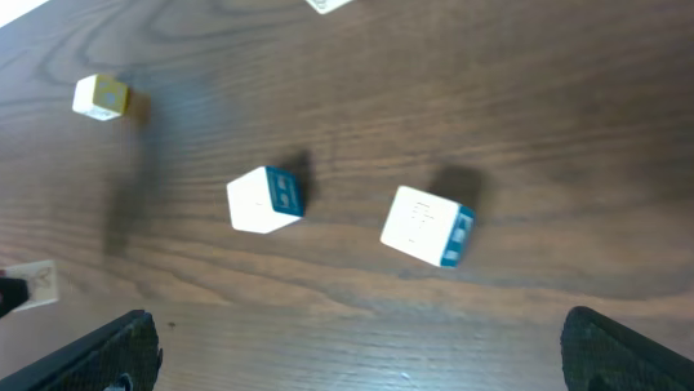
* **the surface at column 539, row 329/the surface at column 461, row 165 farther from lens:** surface at column 461, row 165
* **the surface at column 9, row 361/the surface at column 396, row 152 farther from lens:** surface at column 9, row 361
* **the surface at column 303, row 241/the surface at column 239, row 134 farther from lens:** surface at column 239, row 134
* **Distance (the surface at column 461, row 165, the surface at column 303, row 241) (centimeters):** 11
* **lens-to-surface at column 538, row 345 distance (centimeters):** 18
